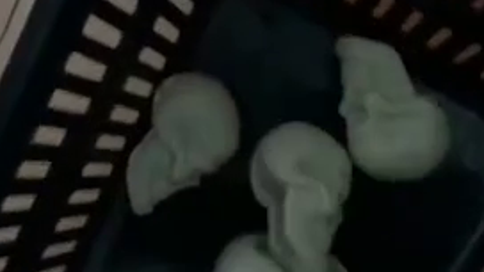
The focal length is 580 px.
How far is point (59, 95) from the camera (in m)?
0.10
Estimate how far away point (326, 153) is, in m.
0.13
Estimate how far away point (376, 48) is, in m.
0.12
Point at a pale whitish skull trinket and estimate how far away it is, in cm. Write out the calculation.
Location: (191, 141)
Edge pixels: (165, 198), (212, 79)
Size in pixels = √((212 − 165)² + (198 − 79)²) = 128 px
Actual size ≈ 2.8 cm
Depth = focal length × actual size ÷ size in pixels = 580 × 2.8 ÷ 128 = 12.7 cm
